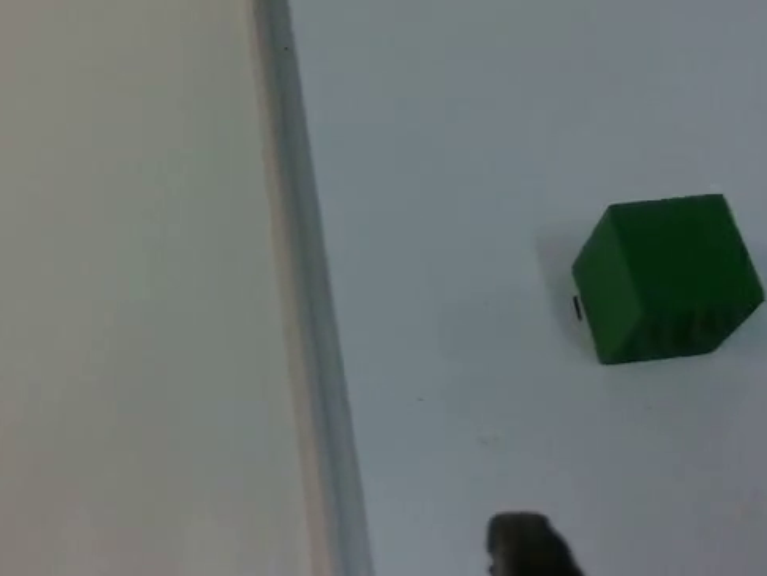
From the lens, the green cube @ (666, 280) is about 14.5 inches away.
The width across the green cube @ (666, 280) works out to 2.8 inches.
